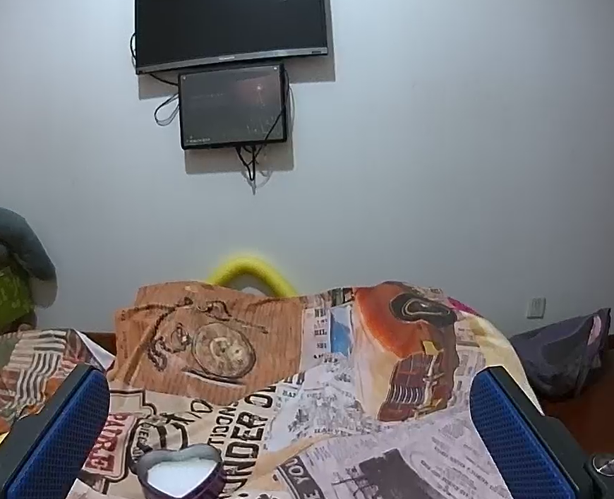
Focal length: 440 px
How far into the scene is pixel x=111, y=328, counting from the camera?
Answer:
1.80 m.
How far into the scene is pixel x=593, y=17, counting from the camera?
Answer:
1.40 m.
How far into the scene is pixel x=204, y=358, counting from the camera?
Answer:
0.80 m.
How far into the scene is pixel x=256, y=362, counting from the camera?
Answer:
0.85 m.
